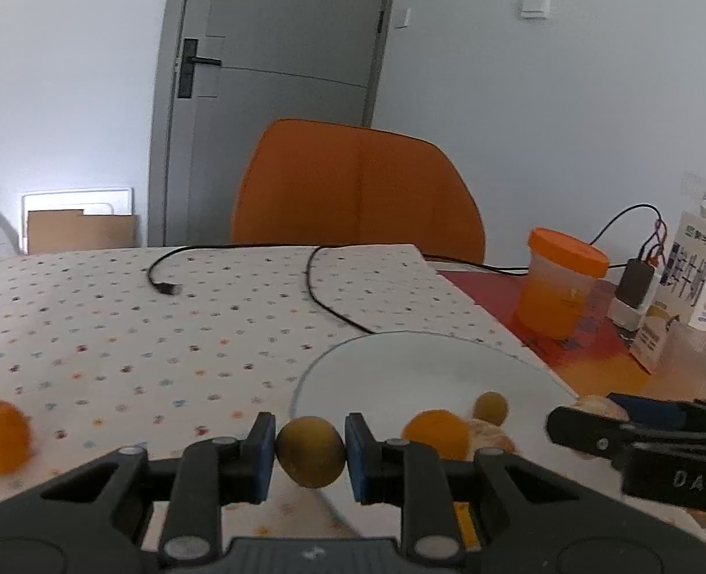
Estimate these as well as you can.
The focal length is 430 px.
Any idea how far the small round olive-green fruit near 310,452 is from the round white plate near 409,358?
18.2 centimeters.
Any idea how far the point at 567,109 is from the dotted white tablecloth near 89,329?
103.2 centimeters.
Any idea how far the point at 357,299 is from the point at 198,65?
135.8 centimeters.
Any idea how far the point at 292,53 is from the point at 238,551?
171.2 centimeters.
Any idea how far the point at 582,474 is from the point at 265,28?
165.6 centimeters.
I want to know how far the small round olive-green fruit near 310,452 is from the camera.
12.7 centimeters.
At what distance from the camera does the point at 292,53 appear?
146.7 centimeters.
